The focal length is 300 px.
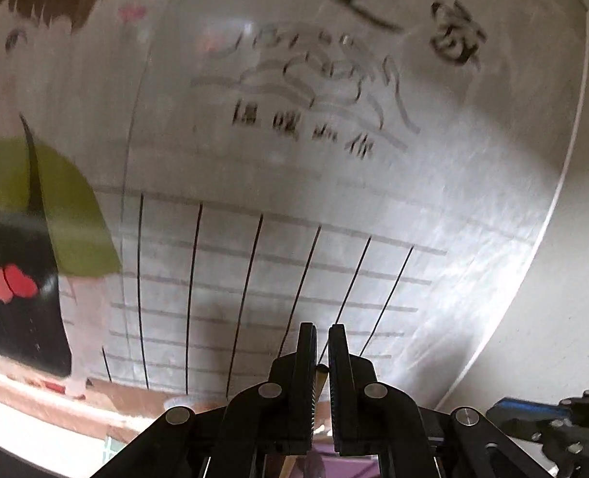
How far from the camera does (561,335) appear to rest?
20.6 cm

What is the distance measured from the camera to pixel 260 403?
0.067 meters

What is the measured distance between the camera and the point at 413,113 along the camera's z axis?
18.1 centimetres

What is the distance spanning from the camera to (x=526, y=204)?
0.767 ft

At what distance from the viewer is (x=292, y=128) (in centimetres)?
17.4

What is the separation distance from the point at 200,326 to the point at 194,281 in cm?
4.1

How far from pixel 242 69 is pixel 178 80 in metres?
0.038

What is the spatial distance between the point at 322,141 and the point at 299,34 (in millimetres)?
71

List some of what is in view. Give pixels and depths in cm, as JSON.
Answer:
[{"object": "purple holder", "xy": [353, 470], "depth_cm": 23.1}]

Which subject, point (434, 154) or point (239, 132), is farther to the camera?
point (434, 154)

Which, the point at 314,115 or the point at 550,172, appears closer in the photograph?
the point at 314,115

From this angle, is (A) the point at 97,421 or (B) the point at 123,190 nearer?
(B) the point at 123,190

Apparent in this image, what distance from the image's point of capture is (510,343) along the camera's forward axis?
0.271 metres

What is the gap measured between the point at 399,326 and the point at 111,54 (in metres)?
0.318

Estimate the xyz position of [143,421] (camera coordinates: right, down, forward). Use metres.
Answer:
(-0.173, 0.197, 0.253)

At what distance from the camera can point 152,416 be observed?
0.839ft

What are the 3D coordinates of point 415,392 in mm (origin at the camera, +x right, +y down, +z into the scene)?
(151, 195, 321)

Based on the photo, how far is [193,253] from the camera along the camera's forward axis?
0.639ft
